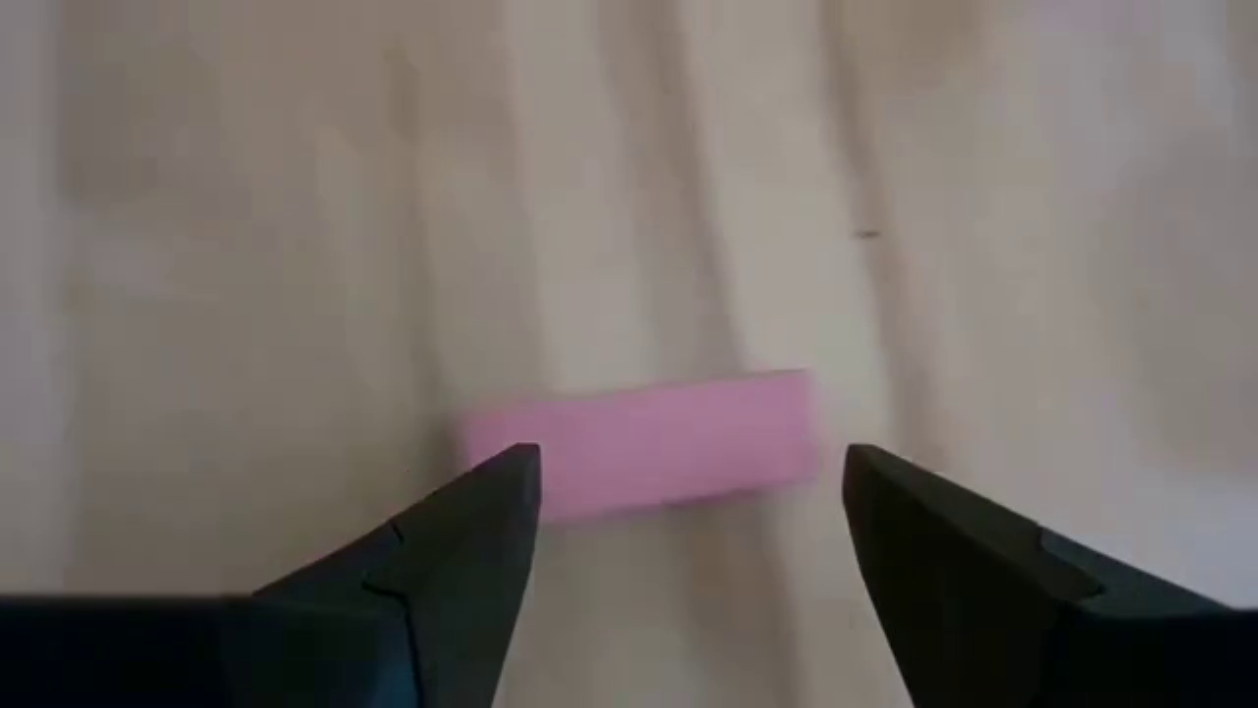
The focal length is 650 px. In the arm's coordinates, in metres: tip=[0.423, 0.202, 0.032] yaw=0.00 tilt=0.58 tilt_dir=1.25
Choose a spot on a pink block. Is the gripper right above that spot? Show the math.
Pink block: at (639, 451)
Spot straight below the gripper: (654, 469)
Gap right in the picture ~ -0.003 m
Gap up in the picture ~ 0.004 m
Picture right, in the arm's axes = (cos(yaw), sin(yaw)) = (cos(0.00), sin(0.00)) = (1.000, 0.000)
Picture up, in the arm's axes = (-sin(yaw), cos(yaw)) = (0.000, 1.000)
Move = gap right * picture right + gap up * picture up = -0.003 * (1.000, 0.000) + 0.004 * (0.000, 1.000) = (-0.003, 0.004) m
Target = tip + move = (0.423, 0.202) + (-0.003, 0.004) = (0.420, 0.206) m
Distance to move = sqrt((-0.003)**2 + 0.004**2) = 0.005 m
Lined up (within 0.02 m)? 0.005 < 0.02, so yes
